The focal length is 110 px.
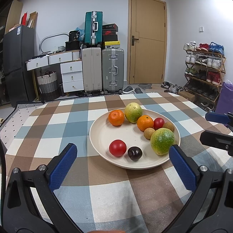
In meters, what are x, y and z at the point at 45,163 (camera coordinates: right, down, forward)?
(-0.146, 0.098, 0.175)

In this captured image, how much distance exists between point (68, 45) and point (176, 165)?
1.849m

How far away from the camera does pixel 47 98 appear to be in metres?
1.567

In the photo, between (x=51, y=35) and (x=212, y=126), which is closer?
(x=212, y=126)

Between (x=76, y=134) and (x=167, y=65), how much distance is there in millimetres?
2624

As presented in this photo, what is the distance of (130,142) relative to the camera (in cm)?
23.4

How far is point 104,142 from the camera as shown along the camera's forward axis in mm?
232

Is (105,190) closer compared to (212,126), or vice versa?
(105,190)

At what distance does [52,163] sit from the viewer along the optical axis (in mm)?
66

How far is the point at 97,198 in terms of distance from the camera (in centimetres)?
13.1

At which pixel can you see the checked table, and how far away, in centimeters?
(72, 125), 29.2 centimeters

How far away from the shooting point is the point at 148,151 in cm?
20.9

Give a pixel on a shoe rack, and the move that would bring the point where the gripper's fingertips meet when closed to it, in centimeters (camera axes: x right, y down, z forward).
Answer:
[203,72], offset (128.1, -67.9, 101.2)

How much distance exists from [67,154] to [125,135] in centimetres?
18.0

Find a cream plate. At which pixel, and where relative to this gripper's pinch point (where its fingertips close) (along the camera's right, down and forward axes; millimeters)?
[101, 136], offset (-43, 16, 116)

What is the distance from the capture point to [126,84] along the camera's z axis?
2.255 meters

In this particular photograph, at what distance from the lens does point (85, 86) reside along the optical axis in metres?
1.671

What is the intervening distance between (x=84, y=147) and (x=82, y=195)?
0.357 feet

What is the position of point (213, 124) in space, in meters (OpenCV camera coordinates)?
(0.340, 0.032, 0.274)

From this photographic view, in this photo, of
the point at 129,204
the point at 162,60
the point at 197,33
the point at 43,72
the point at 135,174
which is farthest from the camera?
the point at 162,60
